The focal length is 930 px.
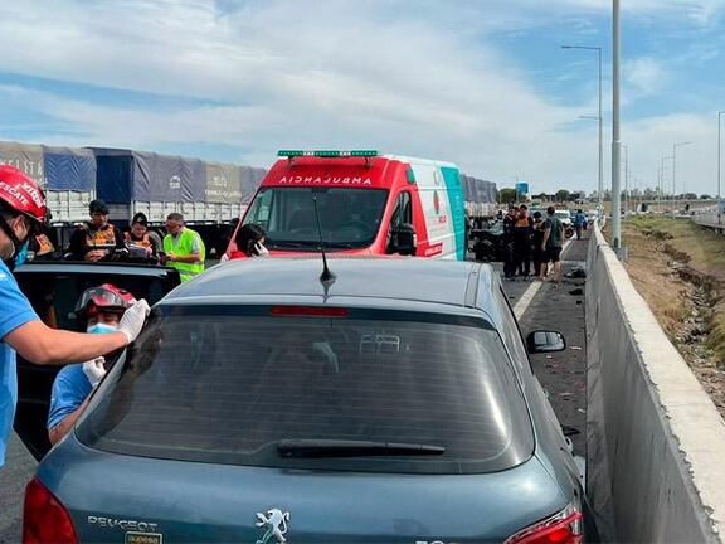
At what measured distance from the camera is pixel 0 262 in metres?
3.16

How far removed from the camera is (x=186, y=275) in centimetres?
1084

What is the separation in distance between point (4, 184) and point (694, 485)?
2.51 meters

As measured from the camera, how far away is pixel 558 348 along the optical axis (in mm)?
5423

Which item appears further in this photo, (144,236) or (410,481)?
(144,236)

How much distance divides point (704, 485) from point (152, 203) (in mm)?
28616

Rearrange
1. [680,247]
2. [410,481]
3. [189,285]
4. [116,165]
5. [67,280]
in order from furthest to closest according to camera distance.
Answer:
1. [680,247]
2. [116,165]
3. [67,280]
4. [189,285]
5. [410,481]

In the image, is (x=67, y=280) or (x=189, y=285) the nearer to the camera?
(x=189, y=285)

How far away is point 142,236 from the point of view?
1178 centimetres

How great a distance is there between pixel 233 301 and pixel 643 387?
236cm

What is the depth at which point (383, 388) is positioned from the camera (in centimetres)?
292

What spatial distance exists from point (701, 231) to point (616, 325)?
61851 mm

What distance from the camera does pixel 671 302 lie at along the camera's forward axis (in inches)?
806

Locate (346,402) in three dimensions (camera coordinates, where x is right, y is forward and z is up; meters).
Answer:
(-0.05, 2.88, -0.40)

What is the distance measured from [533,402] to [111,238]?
8.57 metres

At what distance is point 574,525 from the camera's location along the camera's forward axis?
266 cm

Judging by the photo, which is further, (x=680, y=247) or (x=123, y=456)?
(x=680, y=247)

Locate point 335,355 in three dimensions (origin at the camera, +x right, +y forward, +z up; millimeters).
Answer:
(-87, 3012, -271)

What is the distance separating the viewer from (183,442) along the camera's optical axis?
2.83 metres

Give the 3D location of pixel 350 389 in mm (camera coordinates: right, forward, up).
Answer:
(-37, 2915, -368)

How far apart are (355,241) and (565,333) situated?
13.0 ft

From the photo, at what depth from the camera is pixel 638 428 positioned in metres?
4.48

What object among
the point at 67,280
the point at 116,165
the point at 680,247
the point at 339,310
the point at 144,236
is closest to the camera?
the point at 339,310
